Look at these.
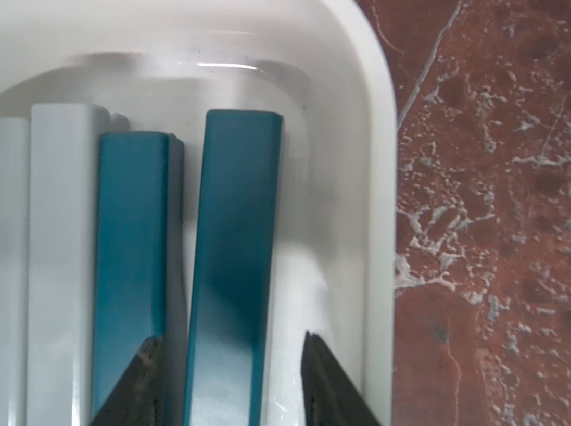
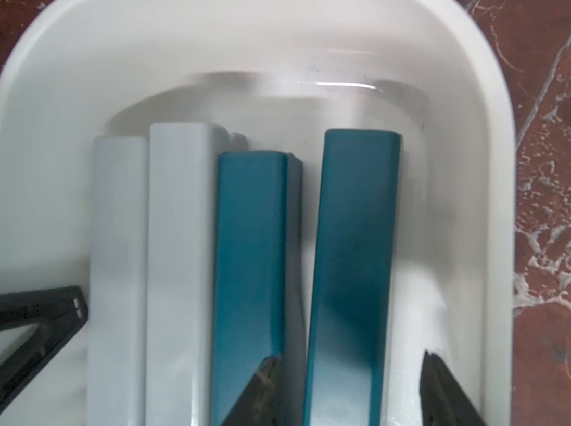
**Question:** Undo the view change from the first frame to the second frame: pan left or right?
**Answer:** right

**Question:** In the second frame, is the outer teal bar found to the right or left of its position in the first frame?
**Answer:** right

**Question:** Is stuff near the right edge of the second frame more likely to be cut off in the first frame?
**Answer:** no

